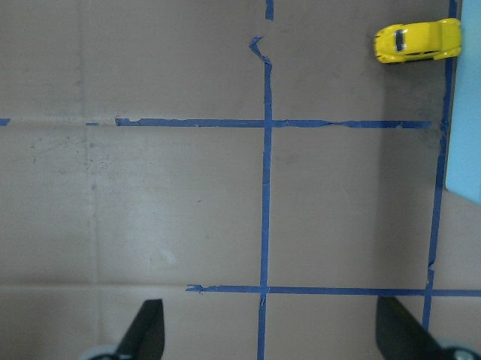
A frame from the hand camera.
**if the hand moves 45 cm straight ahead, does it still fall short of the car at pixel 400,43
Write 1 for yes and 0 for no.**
0

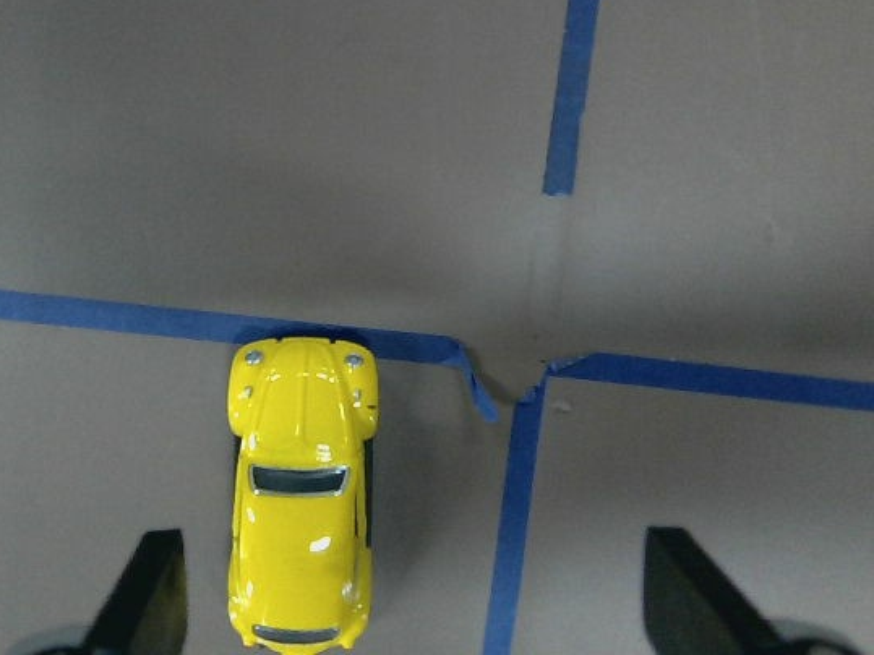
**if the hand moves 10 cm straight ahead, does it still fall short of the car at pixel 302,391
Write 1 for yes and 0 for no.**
0

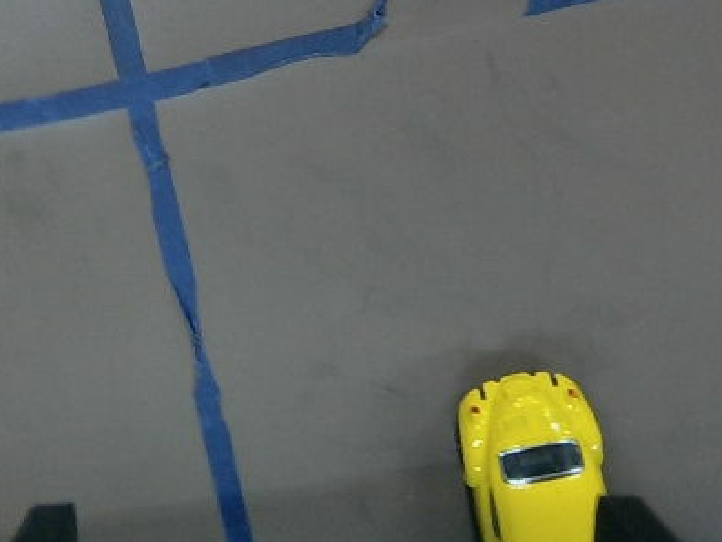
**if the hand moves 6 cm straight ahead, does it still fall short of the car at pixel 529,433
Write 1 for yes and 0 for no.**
1

